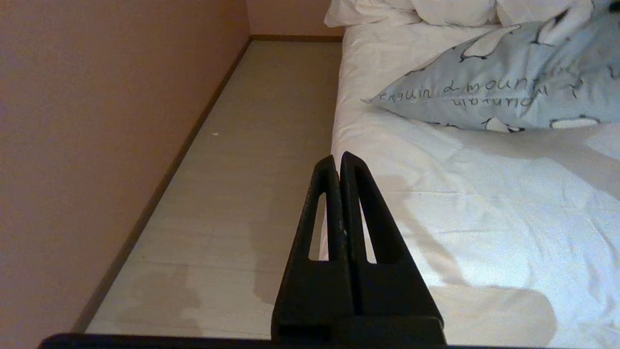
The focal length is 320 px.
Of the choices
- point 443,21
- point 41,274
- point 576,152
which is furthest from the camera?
point 443,21

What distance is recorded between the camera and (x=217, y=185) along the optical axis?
1.339m

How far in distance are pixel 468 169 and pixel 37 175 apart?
0.963 m

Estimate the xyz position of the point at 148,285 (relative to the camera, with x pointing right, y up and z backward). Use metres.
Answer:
(-0.545, -0.352, -1.048)

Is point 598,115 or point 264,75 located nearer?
point 598,115

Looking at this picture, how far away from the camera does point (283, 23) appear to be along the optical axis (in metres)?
2.288

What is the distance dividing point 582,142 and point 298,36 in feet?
6.863

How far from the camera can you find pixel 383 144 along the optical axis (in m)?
0.611

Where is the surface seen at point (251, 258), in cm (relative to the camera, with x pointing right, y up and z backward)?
(-21.3, -27.5, -110.8)

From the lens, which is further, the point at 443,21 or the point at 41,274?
the point at 443,21

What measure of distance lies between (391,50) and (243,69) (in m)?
1.311

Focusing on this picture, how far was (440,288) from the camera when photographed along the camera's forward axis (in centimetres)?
43.4

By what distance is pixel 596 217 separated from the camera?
1.584ft

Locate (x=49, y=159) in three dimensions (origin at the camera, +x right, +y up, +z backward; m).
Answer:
(-0.660, 0.050, -0.787)

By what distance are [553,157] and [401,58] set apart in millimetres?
462

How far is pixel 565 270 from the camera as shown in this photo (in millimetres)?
434

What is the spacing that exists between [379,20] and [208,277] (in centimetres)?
104.1

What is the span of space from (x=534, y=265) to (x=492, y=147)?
0.245 meters

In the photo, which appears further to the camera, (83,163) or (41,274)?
(83,163)

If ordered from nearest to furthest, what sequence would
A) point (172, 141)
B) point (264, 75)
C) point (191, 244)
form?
point (191, 244) → point (172, 141) → point (264, 75)

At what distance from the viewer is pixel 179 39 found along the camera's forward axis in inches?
53.11

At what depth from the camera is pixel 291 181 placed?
1349 mm

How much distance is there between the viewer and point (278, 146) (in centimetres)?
150.0
